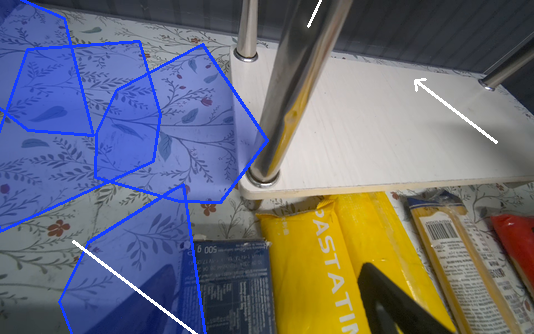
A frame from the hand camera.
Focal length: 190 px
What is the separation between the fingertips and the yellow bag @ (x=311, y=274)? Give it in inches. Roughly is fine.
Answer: 3 inches
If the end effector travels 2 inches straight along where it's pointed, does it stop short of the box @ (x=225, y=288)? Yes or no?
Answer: No
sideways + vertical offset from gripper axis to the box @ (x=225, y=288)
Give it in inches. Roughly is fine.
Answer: Left 1 inch; down 2 inches
